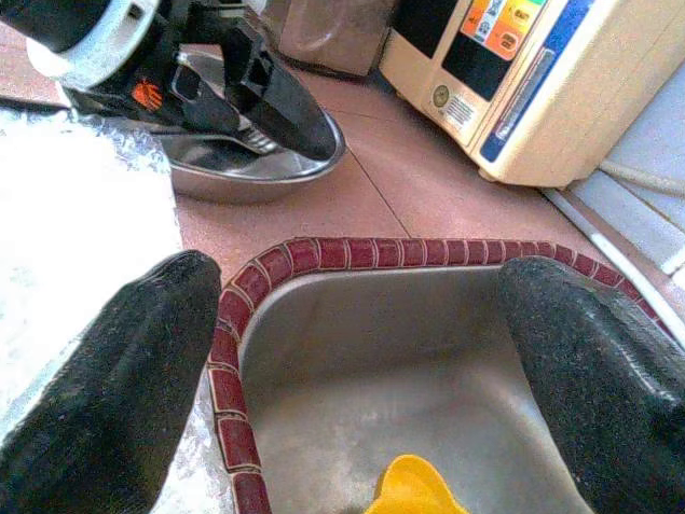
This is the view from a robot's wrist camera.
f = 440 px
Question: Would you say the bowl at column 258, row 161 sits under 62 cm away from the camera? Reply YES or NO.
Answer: YES

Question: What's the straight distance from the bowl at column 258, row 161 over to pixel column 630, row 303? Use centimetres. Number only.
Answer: 22.8

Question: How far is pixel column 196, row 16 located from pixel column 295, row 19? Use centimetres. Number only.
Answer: 27.0

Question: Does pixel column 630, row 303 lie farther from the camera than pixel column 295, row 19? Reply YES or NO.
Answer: NO

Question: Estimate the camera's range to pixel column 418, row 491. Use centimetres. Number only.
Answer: 27.9

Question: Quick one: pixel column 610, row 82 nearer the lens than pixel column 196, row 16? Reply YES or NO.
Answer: NO

